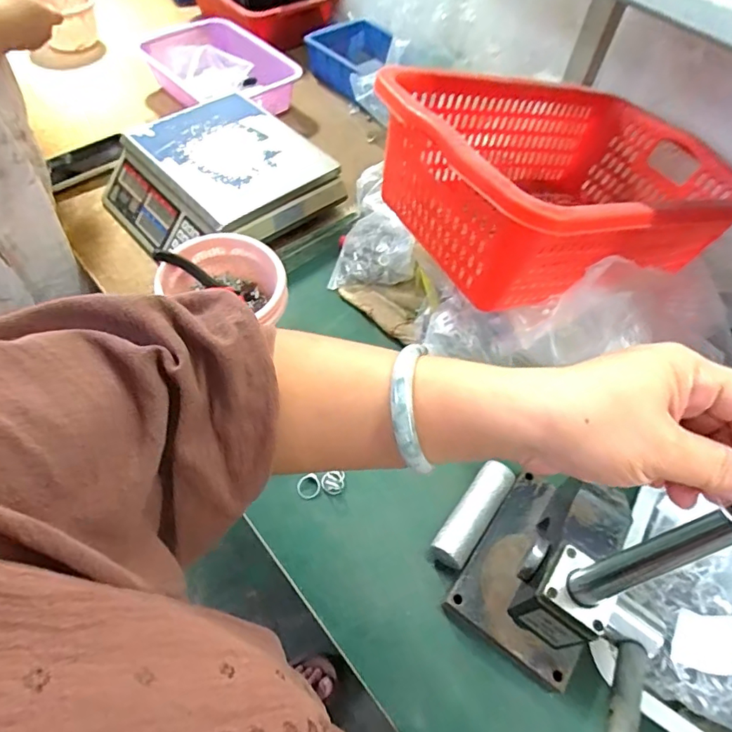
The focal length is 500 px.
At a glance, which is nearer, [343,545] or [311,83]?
[343,545]

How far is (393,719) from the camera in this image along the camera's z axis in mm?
464

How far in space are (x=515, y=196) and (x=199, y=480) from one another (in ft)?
1.131

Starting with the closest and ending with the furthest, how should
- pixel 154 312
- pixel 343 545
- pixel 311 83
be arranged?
pixel 154 312 < pixel 343 545 < pixel 311 83

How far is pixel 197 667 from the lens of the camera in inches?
7.22

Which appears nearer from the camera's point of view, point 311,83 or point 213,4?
point 311,83

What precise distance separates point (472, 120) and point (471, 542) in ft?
1.772

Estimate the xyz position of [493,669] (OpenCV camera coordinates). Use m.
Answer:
(0.125, 0.297, 0.486)

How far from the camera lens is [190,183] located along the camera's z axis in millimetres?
756

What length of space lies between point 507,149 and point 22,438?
2.418 ft

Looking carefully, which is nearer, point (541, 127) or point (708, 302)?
point (708, 302)

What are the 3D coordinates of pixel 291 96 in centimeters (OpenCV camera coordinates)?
(-15.1, -54.3, 99.8)

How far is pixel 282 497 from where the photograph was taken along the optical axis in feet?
1.857

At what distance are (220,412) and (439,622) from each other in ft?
1.258

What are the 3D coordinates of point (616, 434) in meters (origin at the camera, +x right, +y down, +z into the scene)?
(0.103, 0.028, 0.205)

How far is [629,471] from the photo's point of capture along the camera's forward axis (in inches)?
8.14

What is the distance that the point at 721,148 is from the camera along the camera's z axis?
737 millimetres

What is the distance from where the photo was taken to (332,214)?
85.3cm

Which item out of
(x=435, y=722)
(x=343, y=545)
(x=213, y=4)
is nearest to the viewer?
(x=435, y=722)

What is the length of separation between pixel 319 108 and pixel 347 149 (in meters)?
0.143

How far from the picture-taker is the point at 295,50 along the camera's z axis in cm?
122.9

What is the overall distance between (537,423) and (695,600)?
36.1 centimetres

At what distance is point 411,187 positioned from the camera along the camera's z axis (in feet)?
1.918
